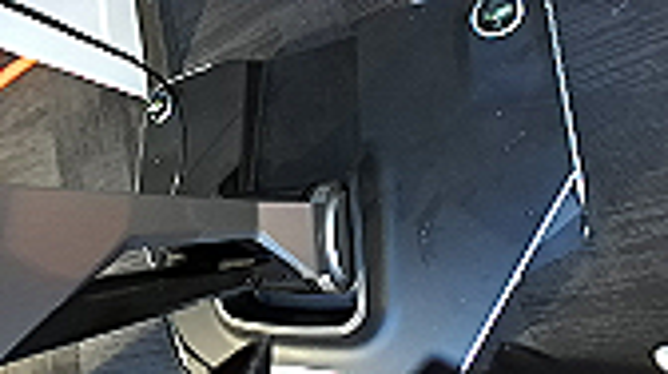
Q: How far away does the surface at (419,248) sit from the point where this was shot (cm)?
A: 38.9 centimeters
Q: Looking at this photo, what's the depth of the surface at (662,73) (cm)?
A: 51.8 centimeters
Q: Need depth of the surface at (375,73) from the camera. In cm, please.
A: 46.5 centimeters
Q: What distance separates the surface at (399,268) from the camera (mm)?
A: 392 millimeters
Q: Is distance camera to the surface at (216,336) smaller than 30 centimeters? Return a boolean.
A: false
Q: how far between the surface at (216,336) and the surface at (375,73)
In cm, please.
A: 41.0 centimeters
